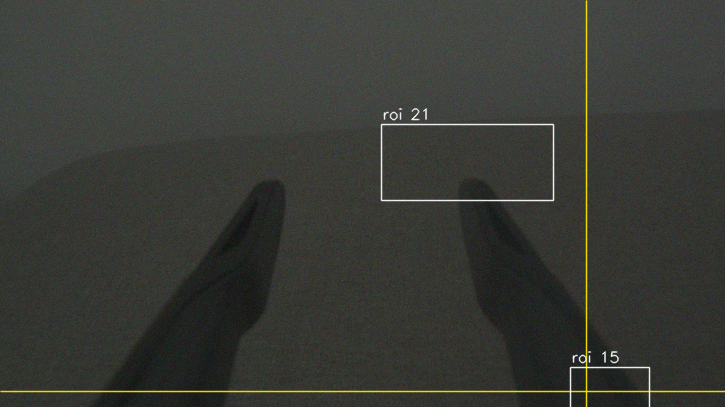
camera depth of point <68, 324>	0.287 m
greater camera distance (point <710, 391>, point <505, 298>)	Point <710, 391>
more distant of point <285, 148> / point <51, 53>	Point <51, 53>
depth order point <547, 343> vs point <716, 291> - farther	Point <716, 291>
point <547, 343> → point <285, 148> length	0.427 m
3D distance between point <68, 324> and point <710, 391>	0.358 m
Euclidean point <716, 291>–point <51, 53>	0.855 m
